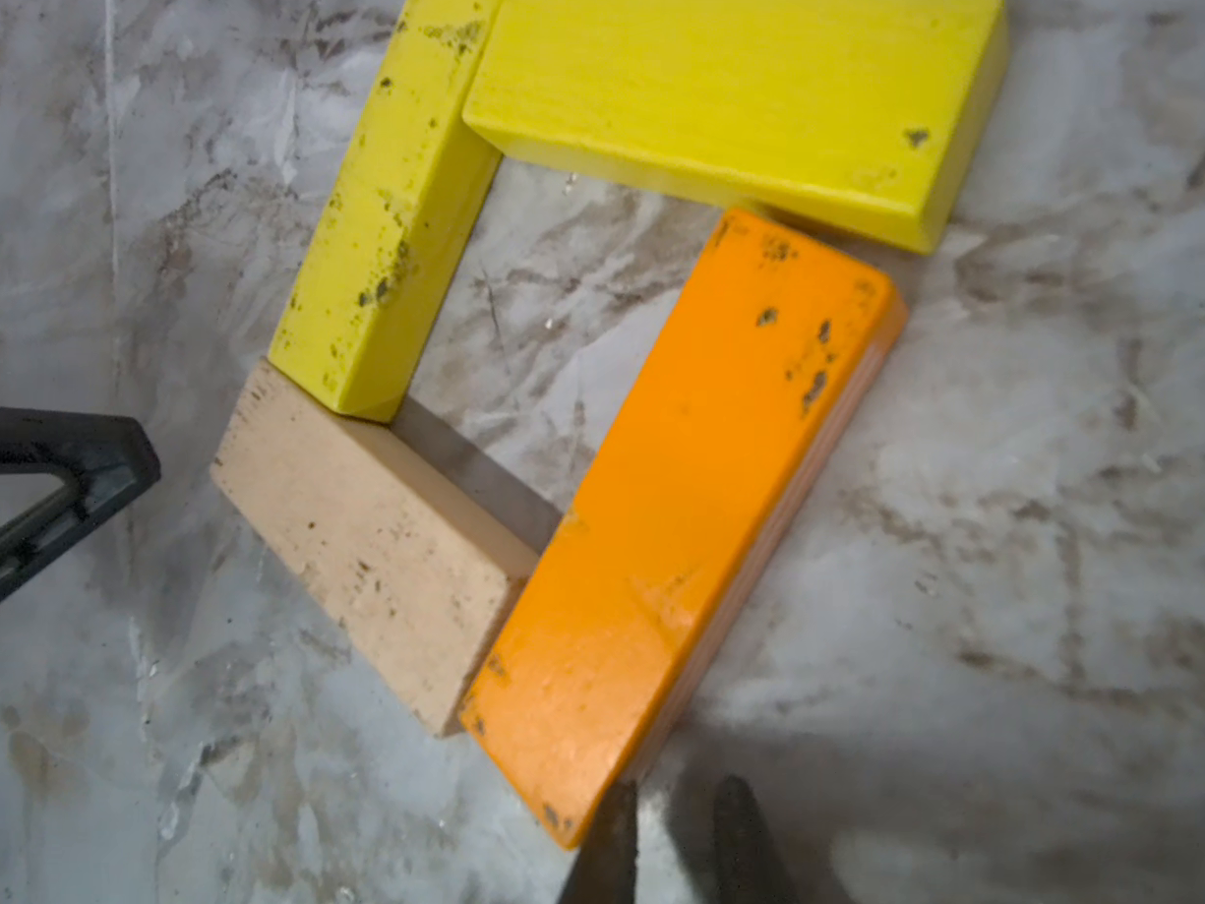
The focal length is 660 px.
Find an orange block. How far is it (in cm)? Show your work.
Location: (689, 512)
Opposite edges: (520, 793), (826, 247)
Apparent size = sqrt((826 - 520)^2 + (793 - 247)^2) = 626 px
True size ≈ 8.5 cm
Depth = focal length * true size / apparent size = 660 * 8.5 / 626 = 9.0 cm
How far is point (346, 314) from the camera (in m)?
0.134
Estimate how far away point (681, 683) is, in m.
0.093
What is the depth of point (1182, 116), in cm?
8.4
